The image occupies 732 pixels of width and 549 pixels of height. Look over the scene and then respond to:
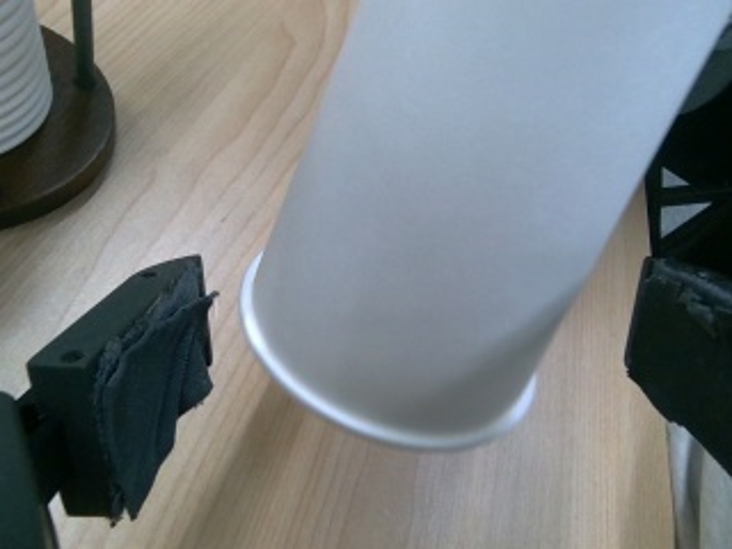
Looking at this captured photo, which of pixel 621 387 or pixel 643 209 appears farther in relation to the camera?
pixel 643 209

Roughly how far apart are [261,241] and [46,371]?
152 mm

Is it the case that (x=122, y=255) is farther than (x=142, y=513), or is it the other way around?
(x=122, y=255)

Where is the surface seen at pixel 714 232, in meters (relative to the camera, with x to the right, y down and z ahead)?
(0.272, -0.033, 0.382)

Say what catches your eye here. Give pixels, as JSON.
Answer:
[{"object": "cup", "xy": [456, 207]}]

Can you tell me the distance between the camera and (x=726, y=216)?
0.369m

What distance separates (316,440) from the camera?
0.564 feet

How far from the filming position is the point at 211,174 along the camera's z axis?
21.4 cm

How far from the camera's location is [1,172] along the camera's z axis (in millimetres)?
169

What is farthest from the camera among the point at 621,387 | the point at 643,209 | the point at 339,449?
the point at 643,209

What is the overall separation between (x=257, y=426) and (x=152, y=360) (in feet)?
0.342

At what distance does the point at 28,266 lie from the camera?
16.7cm

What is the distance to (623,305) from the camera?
10.54 inches

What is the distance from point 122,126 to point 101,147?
25 millimetres

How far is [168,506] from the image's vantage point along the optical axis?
0.480 ft

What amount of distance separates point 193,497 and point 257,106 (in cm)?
17.8

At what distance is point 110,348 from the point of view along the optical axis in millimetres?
63

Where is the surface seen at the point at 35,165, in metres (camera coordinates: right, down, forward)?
(-0.117, -0.039, 0.175)
